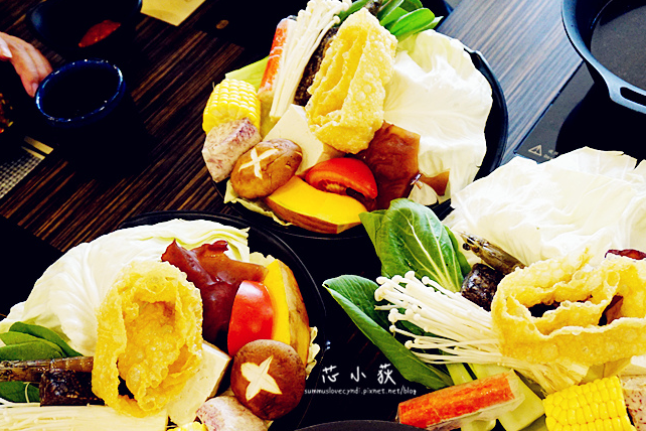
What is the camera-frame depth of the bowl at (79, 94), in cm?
77.5
